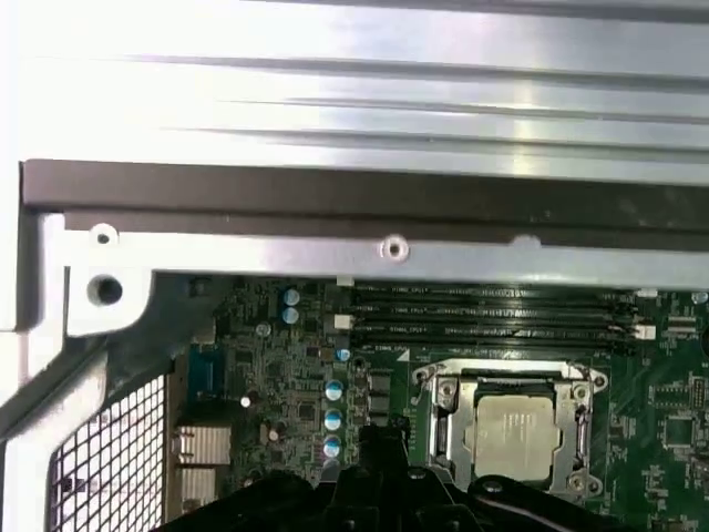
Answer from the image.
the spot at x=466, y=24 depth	24 centimetres
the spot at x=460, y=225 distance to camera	8 centimetres
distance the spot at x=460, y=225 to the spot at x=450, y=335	16 centimetres
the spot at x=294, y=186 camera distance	8 centimetres
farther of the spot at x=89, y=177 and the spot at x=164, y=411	The spot at x=164, y=411
